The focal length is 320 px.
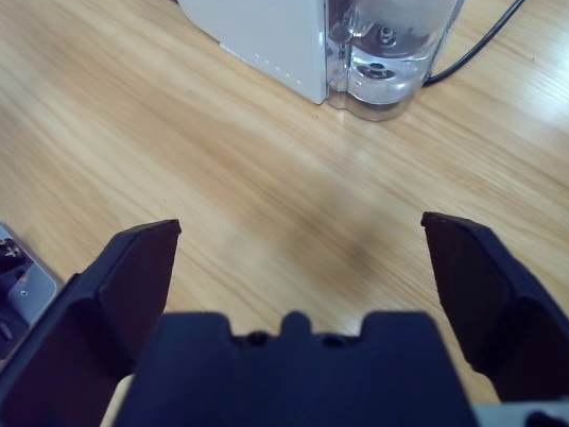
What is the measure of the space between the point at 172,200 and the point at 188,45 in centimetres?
16.6

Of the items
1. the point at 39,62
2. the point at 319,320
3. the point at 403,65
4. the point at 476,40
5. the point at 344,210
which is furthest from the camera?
the point at 39,62

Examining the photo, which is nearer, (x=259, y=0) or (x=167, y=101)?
(x=259, y=0)

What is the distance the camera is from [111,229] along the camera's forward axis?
0.293 metres

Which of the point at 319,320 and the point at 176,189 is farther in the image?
the point at 176,189

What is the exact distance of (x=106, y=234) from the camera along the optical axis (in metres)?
0.292

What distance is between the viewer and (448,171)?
0.870 ft

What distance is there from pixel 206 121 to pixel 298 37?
0.395 ft

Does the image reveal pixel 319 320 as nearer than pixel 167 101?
Yes

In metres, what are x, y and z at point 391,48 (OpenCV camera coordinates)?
(0.069, -0.106, 0.209)

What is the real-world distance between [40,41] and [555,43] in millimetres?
528

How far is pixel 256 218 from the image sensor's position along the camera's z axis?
277mm

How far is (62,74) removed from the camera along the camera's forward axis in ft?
1.154

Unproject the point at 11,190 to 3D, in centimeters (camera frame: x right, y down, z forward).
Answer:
(-27.2, -2.3, 32.1)

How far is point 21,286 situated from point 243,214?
0.683 feet

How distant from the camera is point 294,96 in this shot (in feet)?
1.000

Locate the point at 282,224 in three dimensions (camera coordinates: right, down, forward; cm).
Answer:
(-0.1, 1.0, 27.2)

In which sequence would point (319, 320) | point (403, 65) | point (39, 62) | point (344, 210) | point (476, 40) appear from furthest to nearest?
point (39, 62) > point (476, 40) > point (344, 210) > point (319, 320) > point (403, 65)

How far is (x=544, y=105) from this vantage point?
269mm

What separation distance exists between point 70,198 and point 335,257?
0.844 feet

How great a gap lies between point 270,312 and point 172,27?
310 millimetres

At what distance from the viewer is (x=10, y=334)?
0.265 metres

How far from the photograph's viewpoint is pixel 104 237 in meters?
0.292
